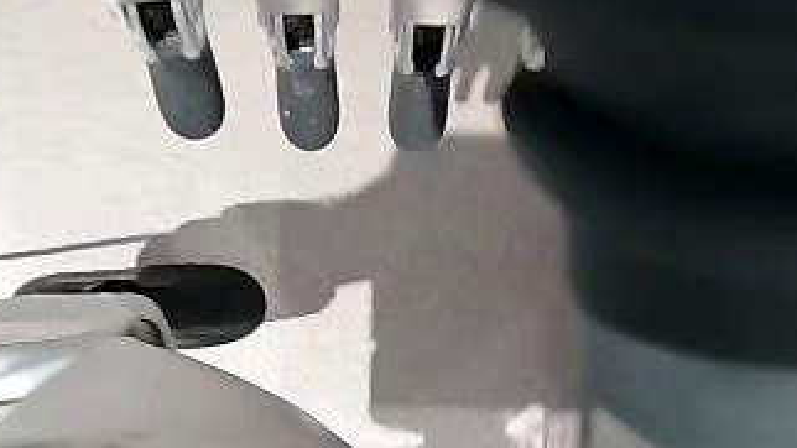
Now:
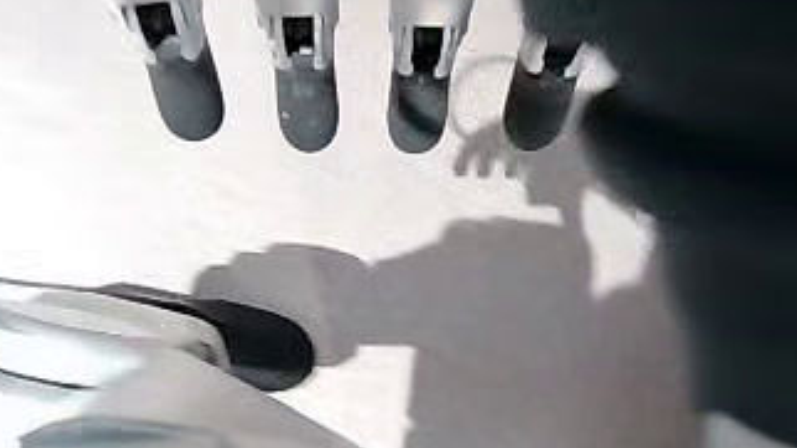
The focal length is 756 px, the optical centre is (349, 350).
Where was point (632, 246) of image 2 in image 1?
hidden
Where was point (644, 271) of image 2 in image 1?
hidden
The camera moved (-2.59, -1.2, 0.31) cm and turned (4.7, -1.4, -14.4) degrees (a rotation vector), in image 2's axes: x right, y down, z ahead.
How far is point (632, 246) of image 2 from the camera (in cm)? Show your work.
Same point in image 1: hidden, so can't triangulate
Depth by eye ≈ 70.9 cm
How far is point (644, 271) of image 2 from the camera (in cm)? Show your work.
Same point in image 1: hidden, so can't triangulate
Depth by eye ≈ 71.3 cm
